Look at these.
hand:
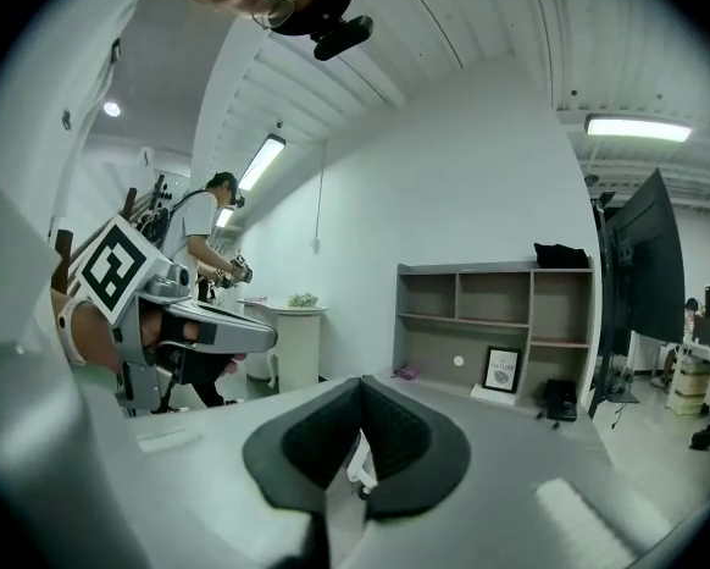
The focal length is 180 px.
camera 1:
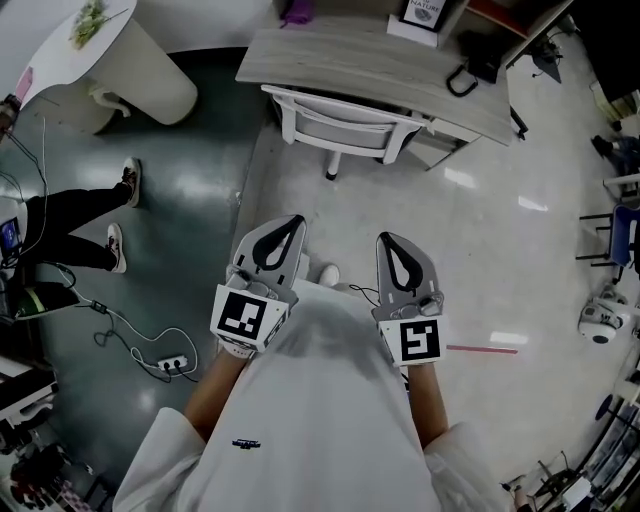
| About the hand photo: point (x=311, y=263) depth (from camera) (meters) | 1.8 |
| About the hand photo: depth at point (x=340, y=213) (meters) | 1.5 |
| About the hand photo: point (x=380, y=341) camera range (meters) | 1.2 |
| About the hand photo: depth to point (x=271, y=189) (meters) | 2.8 |
